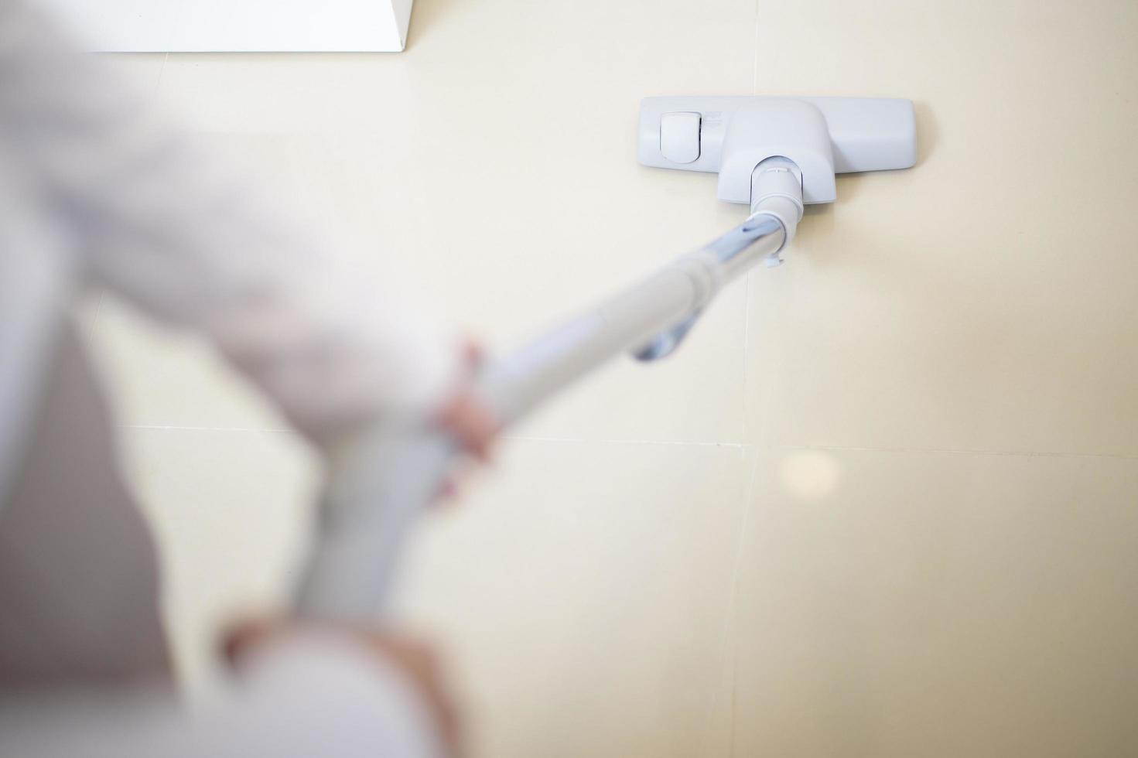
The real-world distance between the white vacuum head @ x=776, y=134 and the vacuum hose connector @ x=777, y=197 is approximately 0.3 ft.
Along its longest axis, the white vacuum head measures 1.0 ft.
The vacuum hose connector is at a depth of 5.1 ft.
